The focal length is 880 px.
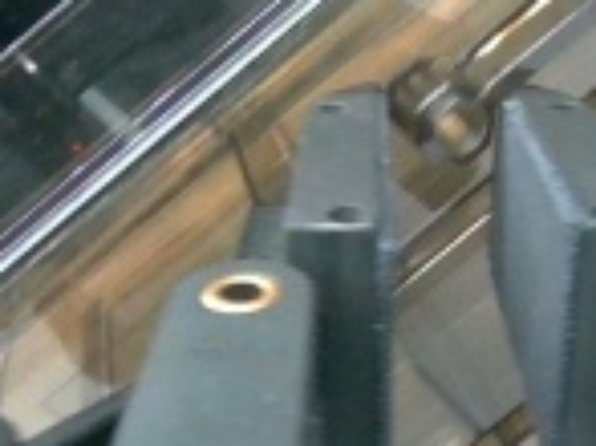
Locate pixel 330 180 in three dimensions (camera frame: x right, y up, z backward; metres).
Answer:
(0.003, 0.004, -0.086)

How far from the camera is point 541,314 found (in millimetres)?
87

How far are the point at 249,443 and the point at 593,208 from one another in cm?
3.8

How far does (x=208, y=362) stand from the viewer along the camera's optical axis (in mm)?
68

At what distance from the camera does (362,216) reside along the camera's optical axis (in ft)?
0.262

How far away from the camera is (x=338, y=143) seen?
0.301 ft

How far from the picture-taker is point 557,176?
0.084 metres

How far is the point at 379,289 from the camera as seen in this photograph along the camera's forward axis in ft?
0.263

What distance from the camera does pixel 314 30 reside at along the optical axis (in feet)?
0.307

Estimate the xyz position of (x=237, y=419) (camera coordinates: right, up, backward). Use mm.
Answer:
(-4, -14, -63)

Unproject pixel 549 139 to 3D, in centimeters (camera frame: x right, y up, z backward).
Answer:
(2.6, 0.9, -9.0)

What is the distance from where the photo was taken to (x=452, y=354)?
120mm

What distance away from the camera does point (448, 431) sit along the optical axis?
12.6 cm
